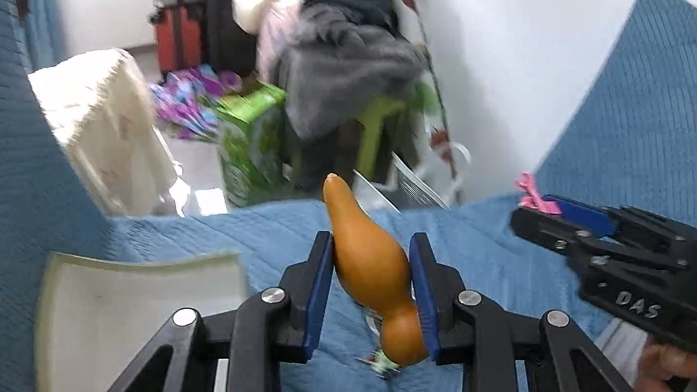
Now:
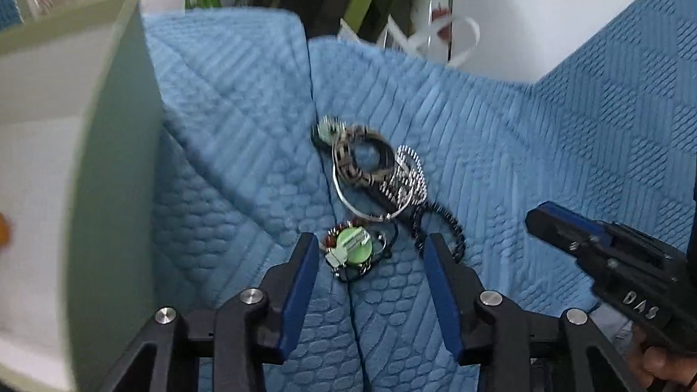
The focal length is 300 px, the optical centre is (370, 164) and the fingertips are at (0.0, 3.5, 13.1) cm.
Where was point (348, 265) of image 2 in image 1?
[386, 370]
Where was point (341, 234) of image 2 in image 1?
[379, 354]
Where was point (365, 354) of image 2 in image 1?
out of view
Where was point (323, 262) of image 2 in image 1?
[371, 370]
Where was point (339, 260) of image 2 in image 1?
[380, 368]
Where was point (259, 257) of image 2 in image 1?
[332, 372]
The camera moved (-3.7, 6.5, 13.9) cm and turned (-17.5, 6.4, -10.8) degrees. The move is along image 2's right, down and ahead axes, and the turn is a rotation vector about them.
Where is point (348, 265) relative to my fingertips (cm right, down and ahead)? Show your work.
In image 1: (386, 370)
Lens distortion: too large to triangulate
Estimated depth ≈ 18.5 cm
Right of the camera ≈ -1.5 cm
Down from the camera ≈ 6.5 cm
From the fingertips = (right, down, depth) - fingertips = (-1.5, 6.5, 18.5) - (0.0, 3.5, 13.1) = (-1.5, 3.0, 5.4) cm
Is that point where the fingertips would close? no
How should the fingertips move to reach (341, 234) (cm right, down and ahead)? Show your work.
In image 1: (379, 354)
Lens distortion: too large to triangulate
Estimated depth ≈ 19.1 cm
Right of the camera ≈ -1.9 cm
Down from the camera ≈ 4.6 cm
From the fingertips = (right, down, depth) - fingertips = (-1.9, 4.6, 19.1) - (0.0, 3.5, 13.1) = (-1.9, 1.1, 6.0) cm
Is that point where the fingertips would close? no
